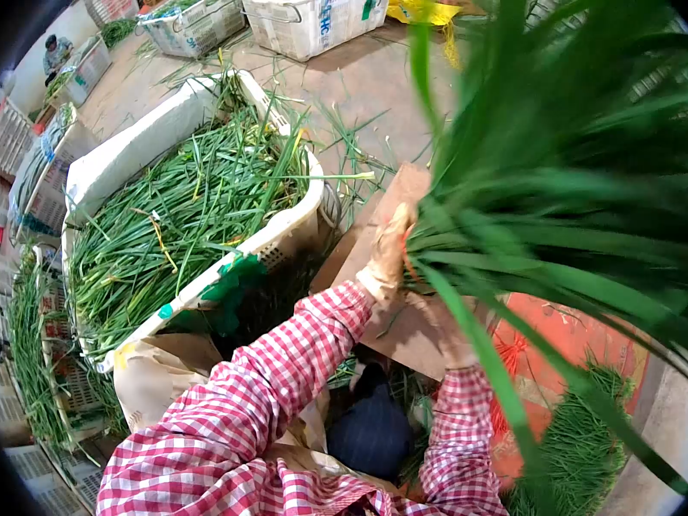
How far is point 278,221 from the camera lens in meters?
0.402

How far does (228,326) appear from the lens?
0.585 m

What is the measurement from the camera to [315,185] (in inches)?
16.21

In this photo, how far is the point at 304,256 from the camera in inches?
27.53

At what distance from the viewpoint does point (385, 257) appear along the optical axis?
325 millimetres

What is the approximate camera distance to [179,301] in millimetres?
373

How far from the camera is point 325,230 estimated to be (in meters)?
0.744
